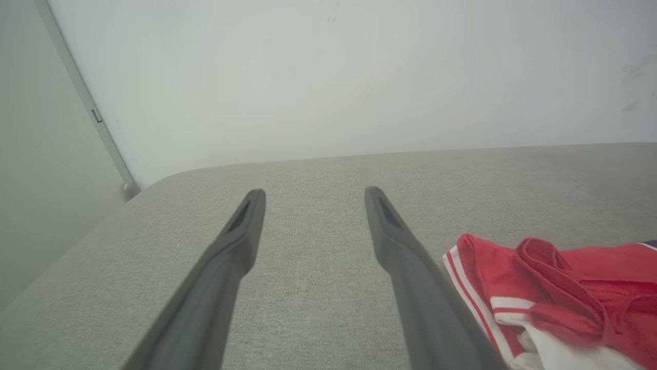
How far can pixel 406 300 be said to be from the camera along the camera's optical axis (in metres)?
0.066

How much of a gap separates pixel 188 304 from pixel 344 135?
25.06 inches

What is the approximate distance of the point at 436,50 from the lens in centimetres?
56.7

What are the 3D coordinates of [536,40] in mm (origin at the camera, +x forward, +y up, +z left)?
(545, 310, -473)

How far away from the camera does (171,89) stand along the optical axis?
2.110 ft

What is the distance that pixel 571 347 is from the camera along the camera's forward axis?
0.147 m

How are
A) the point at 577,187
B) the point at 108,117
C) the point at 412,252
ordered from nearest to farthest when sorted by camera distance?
the point at 412,252, the point at 577,187, the point at 108,117

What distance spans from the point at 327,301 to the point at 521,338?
0.148 metres

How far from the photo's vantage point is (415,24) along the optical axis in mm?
545

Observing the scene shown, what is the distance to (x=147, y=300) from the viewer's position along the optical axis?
0.240 m

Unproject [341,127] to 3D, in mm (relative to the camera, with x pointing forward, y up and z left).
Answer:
(665, 133, -35)

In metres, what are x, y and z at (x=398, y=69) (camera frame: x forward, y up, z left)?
(0.591, 0.255, -0.166)

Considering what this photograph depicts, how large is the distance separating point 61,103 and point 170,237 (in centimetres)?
58.7

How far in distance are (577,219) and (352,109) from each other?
0.484m

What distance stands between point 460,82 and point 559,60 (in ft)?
0.764

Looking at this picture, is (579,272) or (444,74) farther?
(444,74)

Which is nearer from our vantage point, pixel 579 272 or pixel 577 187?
pixel 579 272

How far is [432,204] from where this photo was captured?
1.058 feet

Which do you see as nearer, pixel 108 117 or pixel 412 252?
pixel 412 252

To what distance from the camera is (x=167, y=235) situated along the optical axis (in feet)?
1.070

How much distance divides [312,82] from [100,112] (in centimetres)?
61.4

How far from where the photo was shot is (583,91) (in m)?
0.588

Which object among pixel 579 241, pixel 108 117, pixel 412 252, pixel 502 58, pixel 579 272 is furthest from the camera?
pixel 108 117
